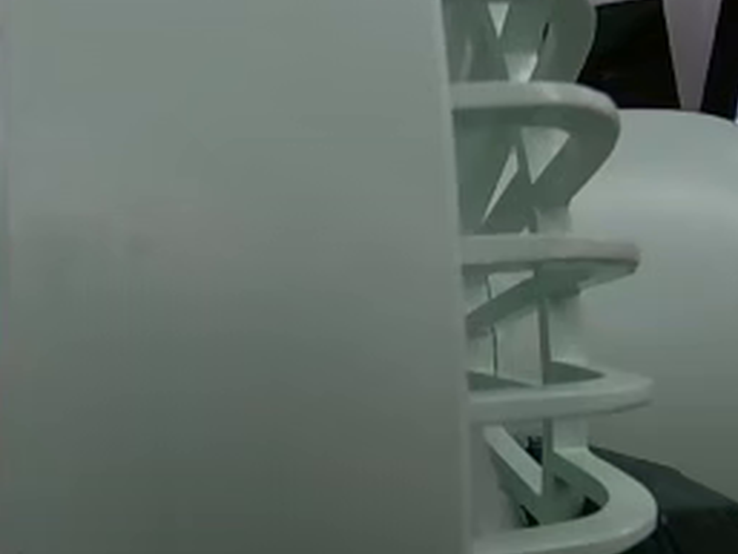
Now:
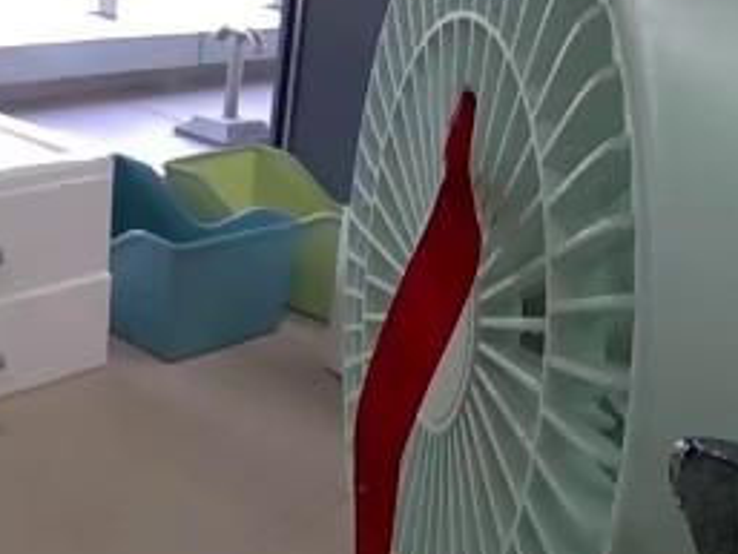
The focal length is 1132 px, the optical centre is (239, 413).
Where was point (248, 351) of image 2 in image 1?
hidden
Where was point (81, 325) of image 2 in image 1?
hidden
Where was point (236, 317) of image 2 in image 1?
hidden
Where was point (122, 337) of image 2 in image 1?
hidden
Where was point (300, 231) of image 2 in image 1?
hidden
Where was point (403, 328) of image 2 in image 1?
moved
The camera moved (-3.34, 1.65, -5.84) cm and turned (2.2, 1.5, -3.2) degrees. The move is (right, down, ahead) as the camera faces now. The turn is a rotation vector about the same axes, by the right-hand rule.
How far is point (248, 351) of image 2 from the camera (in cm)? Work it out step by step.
Match in image 1: hidden, so can't triangulate
Depth ~ 62.2 cm
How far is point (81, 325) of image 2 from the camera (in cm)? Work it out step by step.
Match in image 1: hidden, so can't triangulate
Depth ~ 55.1 cm
